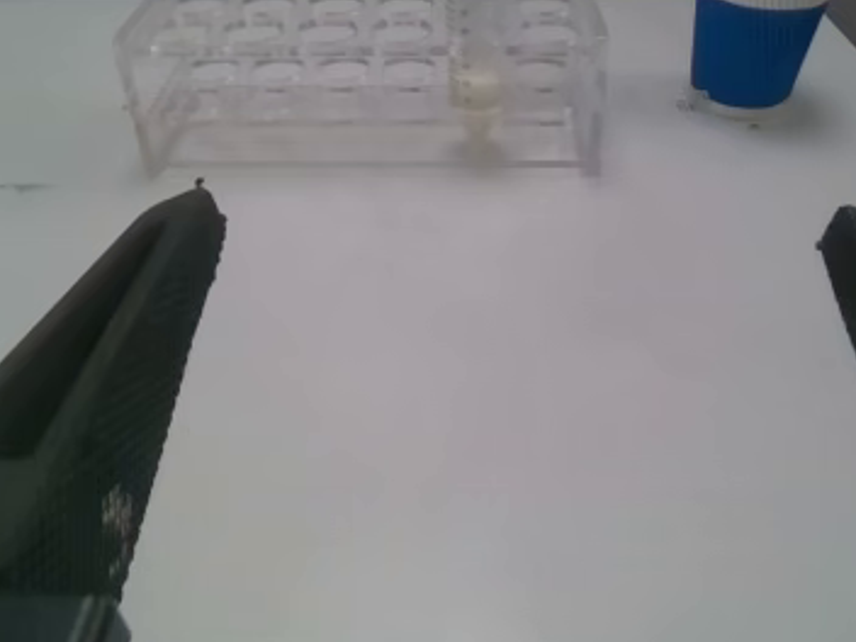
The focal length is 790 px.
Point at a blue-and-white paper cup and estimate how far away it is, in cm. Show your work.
Pixel: (762, 3)
Opposite edges: (697, 2), (811, 37)
Size in the image = sqrt((811 - 697)**2 + (37 - 2)**2) = 119 px
Real size ~ 6.3 cm
Depth = focal length * real size / size in the image = 790 * 6.3 / 119 = 41.8 cm
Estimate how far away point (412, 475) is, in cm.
27.1
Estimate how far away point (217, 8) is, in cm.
42.2
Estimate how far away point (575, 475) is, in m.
0.270
